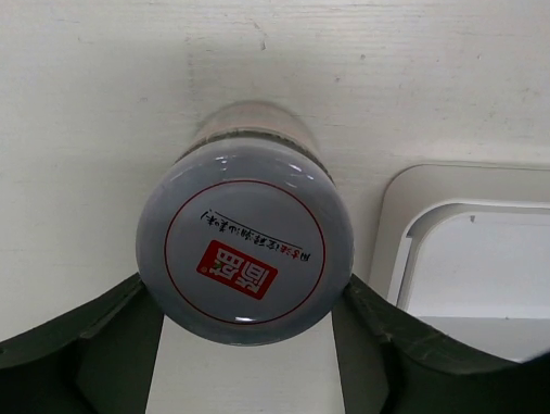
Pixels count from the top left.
Prompt: Depth to the spot at <182, 164>, please. Reply in plain English.
Response: Around 4.5 inches.

Prompt: Estimate depth: the spot at <275, 231>. Reply in plain English.
Response: I'd say 4.6 inches.

Prompt: Where in the image do you see the worktop, and how far from the camera (in inches)?
Response: <43, 95>, 7.5 inches

